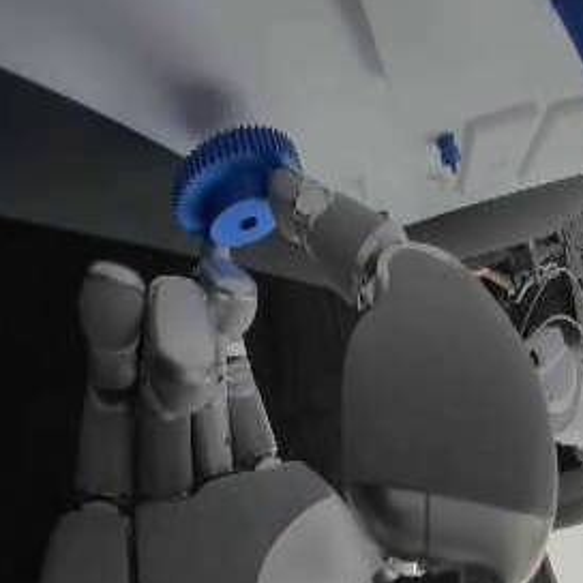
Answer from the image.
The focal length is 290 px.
The camera depth at the point at column 200, row 26 is 85 millimeters.
The distance between the lens and the point at column 155, row 226 is 237 millimeters.
In this image, the depth of the point at column 82, row 13 is roughly 64 millimeters.
